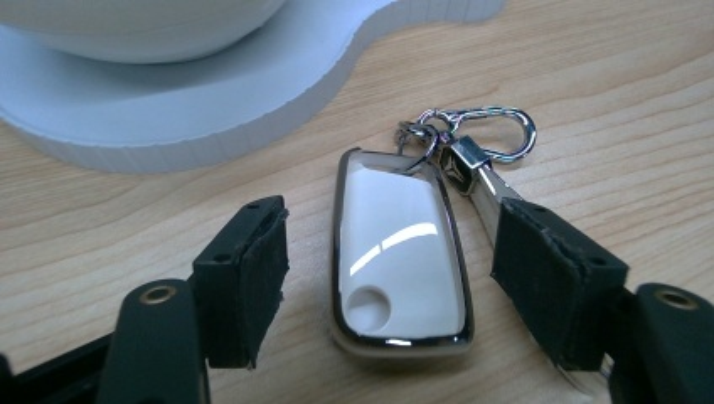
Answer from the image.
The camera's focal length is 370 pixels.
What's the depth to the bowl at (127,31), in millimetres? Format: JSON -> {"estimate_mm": 111}
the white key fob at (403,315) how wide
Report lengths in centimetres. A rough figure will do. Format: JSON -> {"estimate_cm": 4}
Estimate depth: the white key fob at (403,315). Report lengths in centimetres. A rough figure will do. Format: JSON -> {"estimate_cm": 10}
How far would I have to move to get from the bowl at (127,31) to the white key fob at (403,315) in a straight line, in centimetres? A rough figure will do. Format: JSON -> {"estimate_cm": 12}
